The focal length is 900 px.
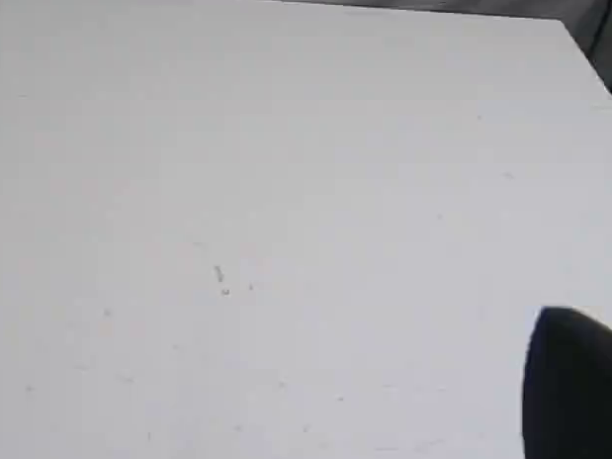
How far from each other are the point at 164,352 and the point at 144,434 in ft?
0.138

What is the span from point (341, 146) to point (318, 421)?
203 millimetres

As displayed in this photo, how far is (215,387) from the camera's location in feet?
1.192

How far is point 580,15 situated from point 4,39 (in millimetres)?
937

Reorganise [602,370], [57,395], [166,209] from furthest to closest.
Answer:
[166,209] > [57,395] > [602,370]

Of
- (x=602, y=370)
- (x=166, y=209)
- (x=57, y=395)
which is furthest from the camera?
(x=166, y=209)

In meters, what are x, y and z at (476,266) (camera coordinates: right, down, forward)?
(0.081, 0.017, 0.447)

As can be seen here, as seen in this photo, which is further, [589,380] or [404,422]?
[404,422]

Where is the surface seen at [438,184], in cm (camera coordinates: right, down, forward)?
(7.2, -2.5, 50.0)

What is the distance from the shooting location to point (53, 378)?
0.355 m

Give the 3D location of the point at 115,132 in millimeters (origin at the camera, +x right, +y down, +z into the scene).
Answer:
(-108, -55, 504)

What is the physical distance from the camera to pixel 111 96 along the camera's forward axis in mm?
536

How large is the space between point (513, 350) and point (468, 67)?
273mm

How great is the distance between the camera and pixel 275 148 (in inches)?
20.11

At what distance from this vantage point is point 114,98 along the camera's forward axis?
534 mm

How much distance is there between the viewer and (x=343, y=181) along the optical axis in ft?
1.611

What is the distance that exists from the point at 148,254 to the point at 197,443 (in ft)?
0.362

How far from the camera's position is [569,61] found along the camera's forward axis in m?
0.648

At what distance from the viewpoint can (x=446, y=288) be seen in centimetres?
43.2

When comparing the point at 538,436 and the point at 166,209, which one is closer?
the point at 538,436

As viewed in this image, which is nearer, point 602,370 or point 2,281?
point 602,370

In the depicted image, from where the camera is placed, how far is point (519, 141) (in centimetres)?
54.9

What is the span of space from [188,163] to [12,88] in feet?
0.426
